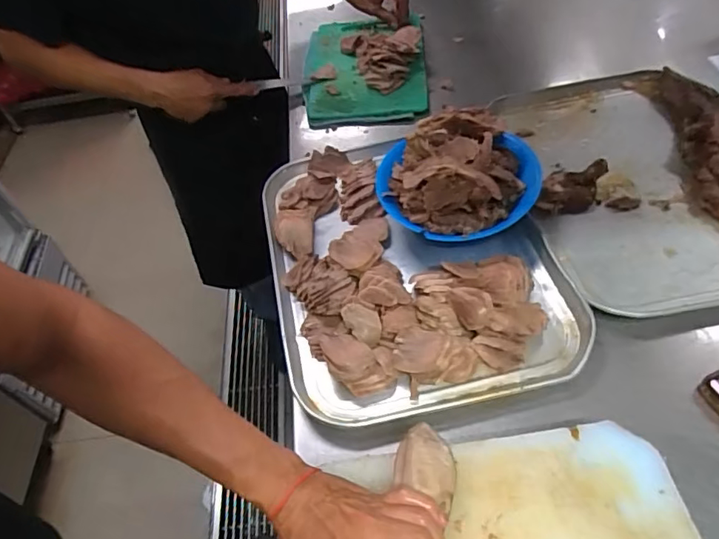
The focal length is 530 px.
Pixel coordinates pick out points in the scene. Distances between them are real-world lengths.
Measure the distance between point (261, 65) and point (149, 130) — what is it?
11.51 inches

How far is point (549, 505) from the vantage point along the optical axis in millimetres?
473

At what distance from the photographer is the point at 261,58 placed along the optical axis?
43.57 inches

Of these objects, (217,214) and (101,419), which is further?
(217,214)

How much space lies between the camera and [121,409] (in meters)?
0.428

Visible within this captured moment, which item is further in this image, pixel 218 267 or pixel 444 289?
pixel 218 267

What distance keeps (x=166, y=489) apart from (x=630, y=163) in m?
1.337

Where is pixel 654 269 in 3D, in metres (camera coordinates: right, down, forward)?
(0.375, 0.000, 0.678)

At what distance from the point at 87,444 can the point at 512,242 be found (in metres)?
1.379

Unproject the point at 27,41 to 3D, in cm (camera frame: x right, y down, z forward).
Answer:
(-54.9, -37.7, 85.6)

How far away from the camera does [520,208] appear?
674mm

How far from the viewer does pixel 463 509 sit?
0.475m

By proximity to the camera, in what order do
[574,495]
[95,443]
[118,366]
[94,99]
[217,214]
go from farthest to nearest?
[94,99]
[95,443]
[217,214]
[574,495]
[118,366]

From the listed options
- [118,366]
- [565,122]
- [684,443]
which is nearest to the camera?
[118,366]

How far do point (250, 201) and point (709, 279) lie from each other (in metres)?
0.891

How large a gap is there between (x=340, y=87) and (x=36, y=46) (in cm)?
52.0

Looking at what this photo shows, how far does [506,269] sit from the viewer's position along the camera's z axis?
0.653 m

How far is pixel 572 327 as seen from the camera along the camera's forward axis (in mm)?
634

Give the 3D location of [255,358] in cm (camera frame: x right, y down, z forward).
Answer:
(-35.1, 30.1, 176.8)

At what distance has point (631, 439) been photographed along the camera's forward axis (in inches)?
19.70

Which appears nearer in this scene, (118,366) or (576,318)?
(118,366)

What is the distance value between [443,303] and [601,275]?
8.55 inches

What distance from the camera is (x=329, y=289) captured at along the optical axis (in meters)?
0.659
